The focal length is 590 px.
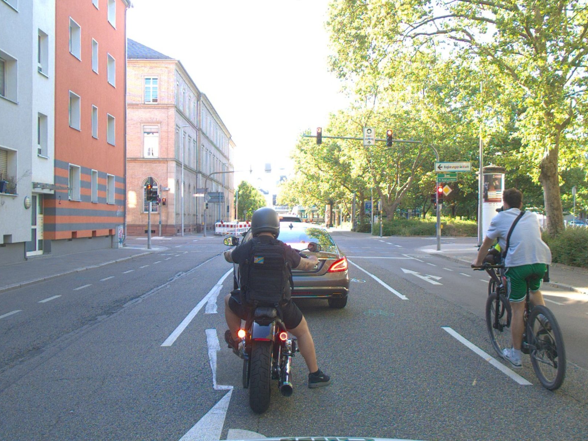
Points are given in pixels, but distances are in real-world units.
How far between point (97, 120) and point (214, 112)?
44.0 meters

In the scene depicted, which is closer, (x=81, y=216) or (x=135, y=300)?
(x=135, y=300)

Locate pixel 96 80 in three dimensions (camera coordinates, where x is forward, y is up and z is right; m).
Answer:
(26.35, 5.91, -8.79)

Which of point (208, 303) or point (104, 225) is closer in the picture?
point (208, 303)

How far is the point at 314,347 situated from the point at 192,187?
5295 centimetres

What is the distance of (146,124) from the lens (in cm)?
4815

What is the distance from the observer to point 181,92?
51.0 metres

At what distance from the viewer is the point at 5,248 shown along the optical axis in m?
18.2

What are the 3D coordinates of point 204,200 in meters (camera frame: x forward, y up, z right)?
(63.55, 2.07, -9.62)

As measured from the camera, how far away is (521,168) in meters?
21.5

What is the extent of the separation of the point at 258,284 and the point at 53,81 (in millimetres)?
19594

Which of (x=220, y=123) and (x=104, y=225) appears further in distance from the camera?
(x=220, y=123)

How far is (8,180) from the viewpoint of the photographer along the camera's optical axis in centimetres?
1839

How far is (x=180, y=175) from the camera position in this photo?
5118 cm

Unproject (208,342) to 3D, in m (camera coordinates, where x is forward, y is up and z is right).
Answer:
(7.31, -1.43, -1.05)

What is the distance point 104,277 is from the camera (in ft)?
52.7

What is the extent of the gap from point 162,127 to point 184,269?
31726mm

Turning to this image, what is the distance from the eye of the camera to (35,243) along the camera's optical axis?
21.2 meters

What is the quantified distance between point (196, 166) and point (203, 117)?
6.31 m

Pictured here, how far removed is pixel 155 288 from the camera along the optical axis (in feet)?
44.7

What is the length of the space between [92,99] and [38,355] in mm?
20843

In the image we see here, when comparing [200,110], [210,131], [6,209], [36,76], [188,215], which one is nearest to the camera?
[6,209]

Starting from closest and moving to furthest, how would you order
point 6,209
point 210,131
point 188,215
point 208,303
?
point 208,303, point 6,209, point 188,215, point 210,131
